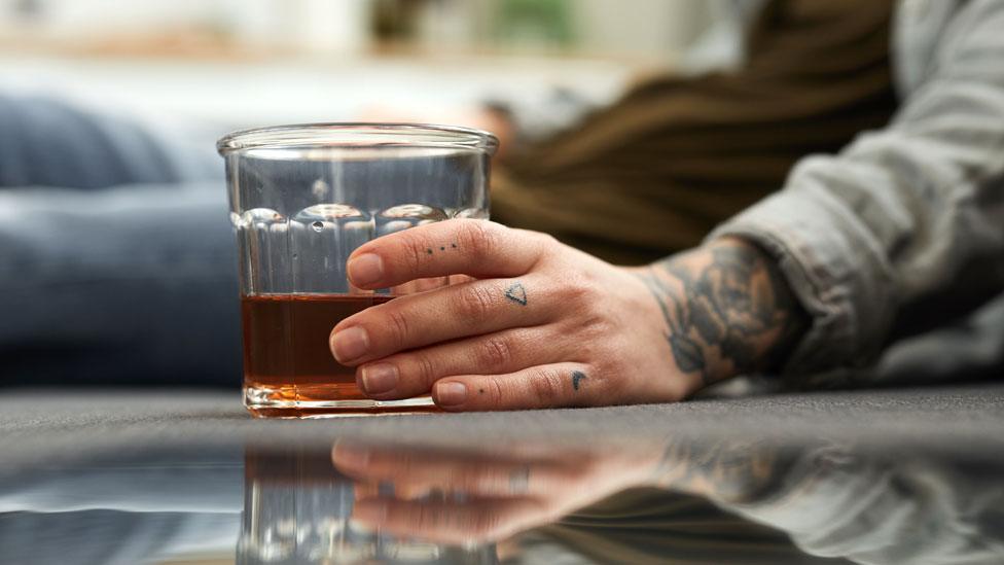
- Is the spot at (x=821, y=227) or the spot at (x=375, y=247) the nearer one? Answer in JSON.
- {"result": "spot at (x=375, y=247)"}
- Give the depth of the glass tumbler located at (x=318, y=239) relative to the camera. Use meters. Round it. Answer in JSON.
- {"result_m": 0.50}
- From where this photo was taken, how far away is the spot at (x=277, y=397) in meters? Round it. Answer in JSON.
- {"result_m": 0.51}
- how far is it the spot at (x=277, y=397) to the glass tumbler located at (x=318, y=239)
Use meters. Round it. Answer in JSON.
- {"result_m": 0.05}
- Length of the straight line joining the spot at (x=604, y=382) and the spot at (x=821, y=227) in meters? Round it. Answer in JSON.
- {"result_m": 0.12}
- So how far away from us is the spot at (x=604, y=382) in this picture in meters? Round it. Answer in JSON.
- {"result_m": 0.54}
